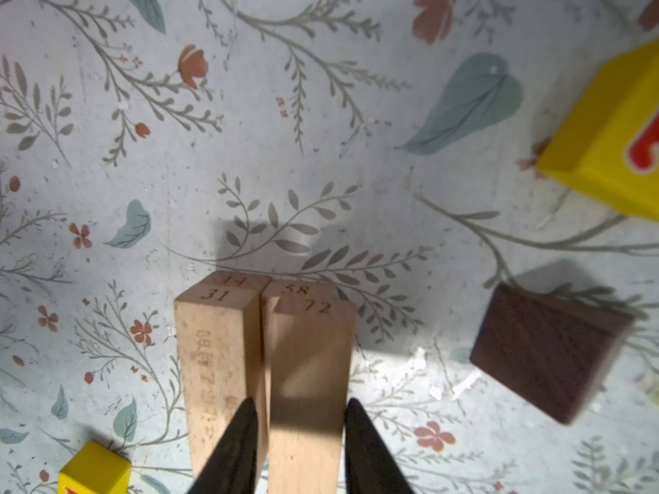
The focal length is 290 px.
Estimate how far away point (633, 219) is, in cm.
8.3
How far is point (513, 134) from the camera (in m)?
0.084
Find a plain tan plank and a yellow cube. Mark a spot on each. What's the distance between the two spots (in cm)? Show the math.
Plain tan plank: at (314, 324), depth ≈ 8.2 cm
Yellow cube: at (636, 148), depth ≈ 6.4 cm
Difference in the image plane ≈ 8.2 cm
Depth difference = 8.2 − 6.4 = 1.8 cm
Distance = √(difference in the image plane² + depth difference²) = √(8.2² + 1.8²) = 8.4 cm
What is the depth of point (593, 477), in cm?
10.5
